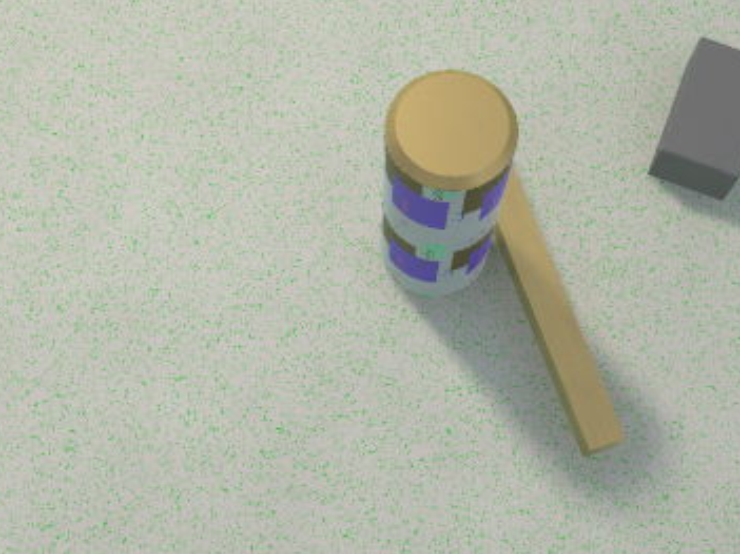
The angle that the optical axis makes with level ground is 70°.
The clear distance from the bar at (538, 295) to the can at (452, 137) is 0.005 m.
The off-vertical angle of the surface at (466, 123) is 90°.
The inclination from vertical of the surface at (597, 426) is 90°.
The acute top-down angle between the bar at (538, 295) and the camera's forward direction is 20°.
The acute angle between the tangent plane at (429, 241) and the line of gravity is 0°.
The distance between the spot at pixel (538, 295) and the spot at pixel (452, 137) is 0.130 m.
